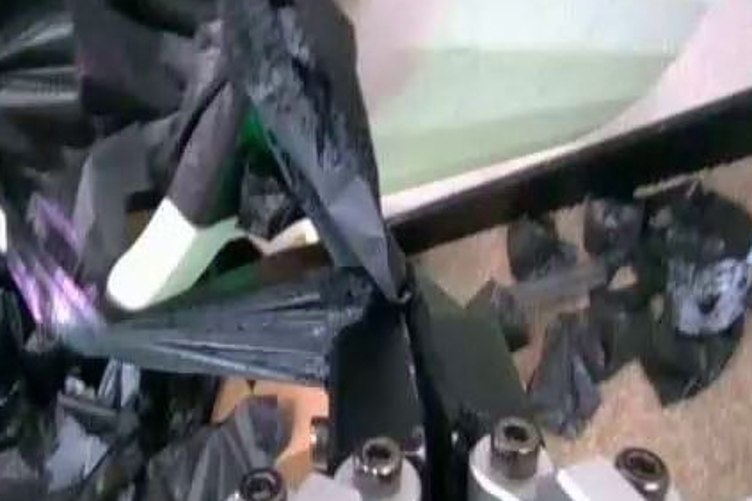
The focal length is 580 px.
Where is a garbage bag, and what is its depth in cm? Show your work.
Location: (536, 251)
Endpoints: (529, 217), (547, 273)
Apparent size = sqrt((547 - 529)**2 + (273 - 217)**2) = 59 px
True size ~ 5.7 cm
Distance = focal length * true size / apparent size = 580 * 5.7 / 59 = 56.0 cm
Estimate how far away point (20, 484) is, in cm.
70.0
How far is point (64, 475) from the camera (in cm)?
70.5
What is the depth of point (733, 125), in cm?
45.2
